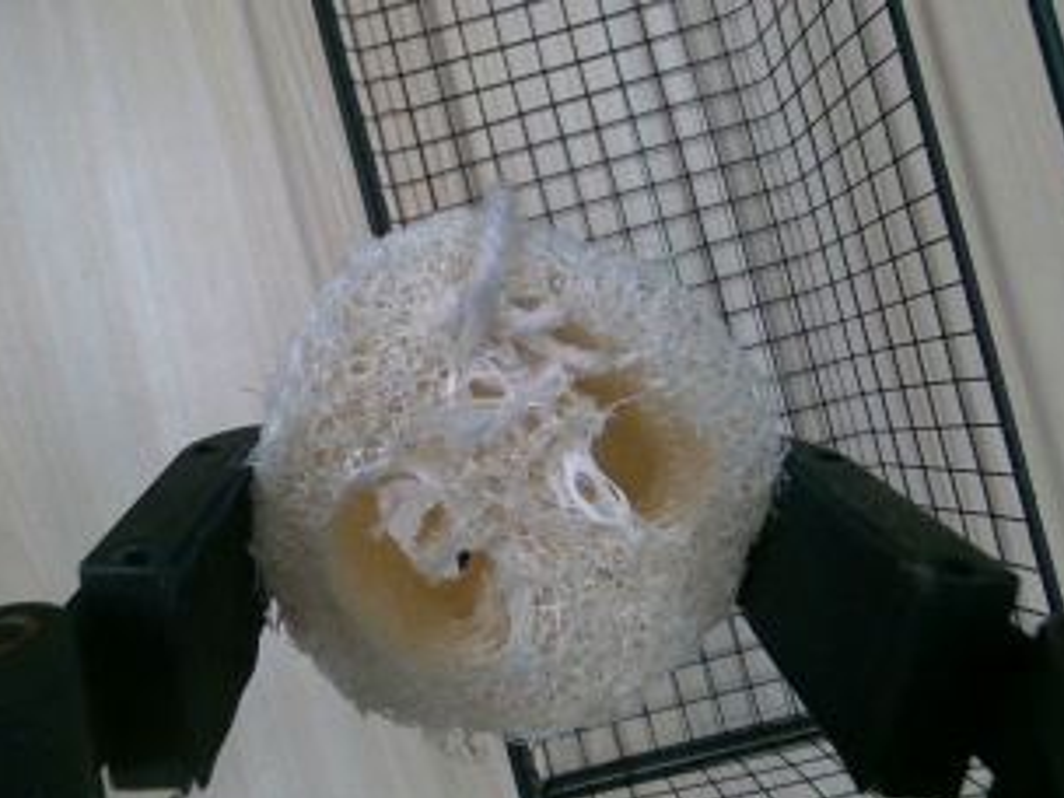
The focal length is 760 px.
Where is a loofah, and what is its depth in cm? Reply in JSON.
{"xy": [519, 449], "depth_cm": 7.0}
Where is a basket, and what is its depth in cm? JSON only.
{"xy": [701, 131], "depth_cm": 27.5}
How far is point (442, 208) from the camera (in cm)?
28.0
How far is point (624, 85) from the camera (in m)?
0.276
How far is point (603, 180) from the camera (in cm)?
27.7
